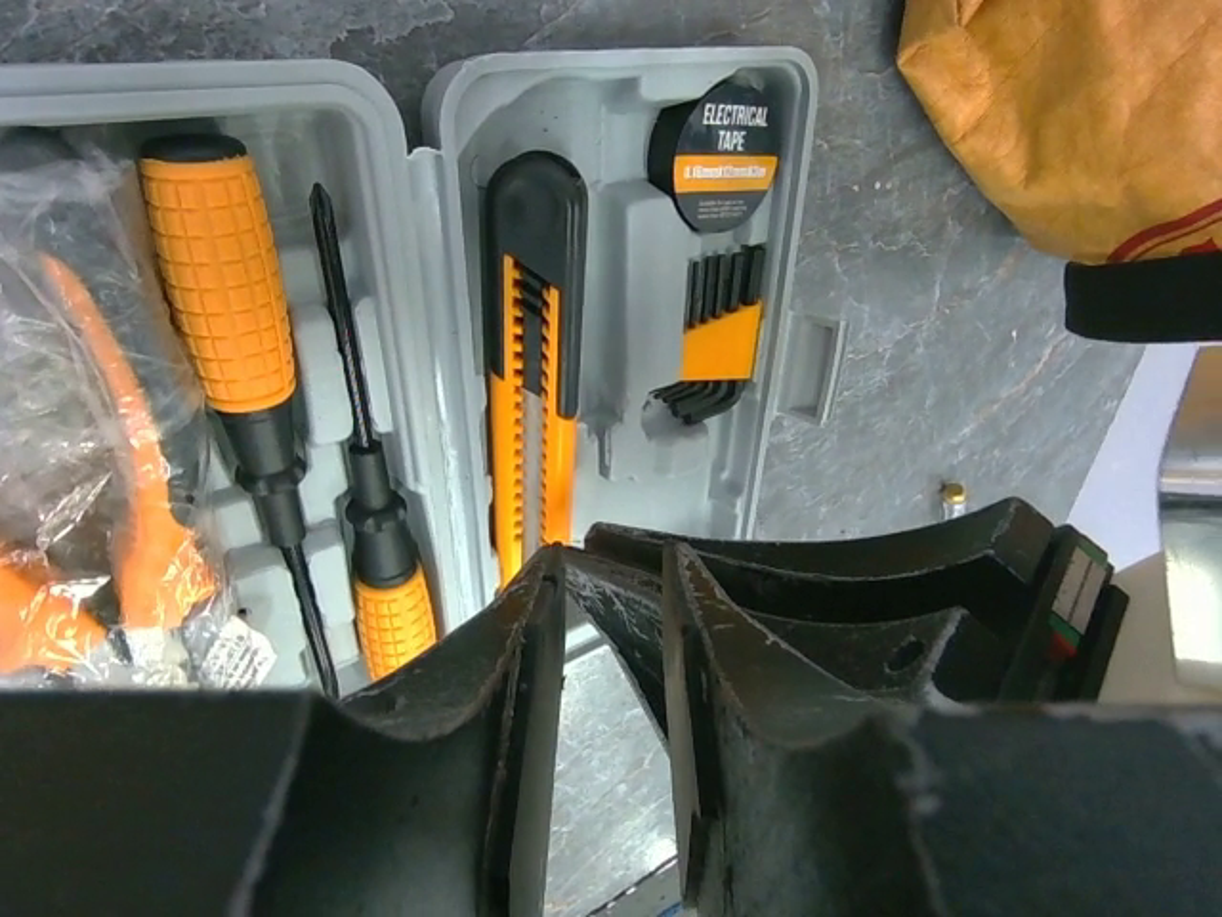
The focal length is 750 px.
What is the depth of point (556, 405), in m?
0.208
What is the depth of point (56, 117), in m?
0.125
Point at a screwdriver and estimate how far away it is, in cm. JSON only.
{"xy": [205, 205], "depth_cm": 14.2}
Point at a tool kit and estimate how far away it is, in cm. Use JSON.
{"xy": [485, 342], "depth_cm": 19.9}
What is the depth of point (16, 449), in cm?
13.9
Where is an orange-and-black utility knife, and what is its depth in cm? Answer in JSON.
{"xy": [537, 191], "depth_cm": 18.2}
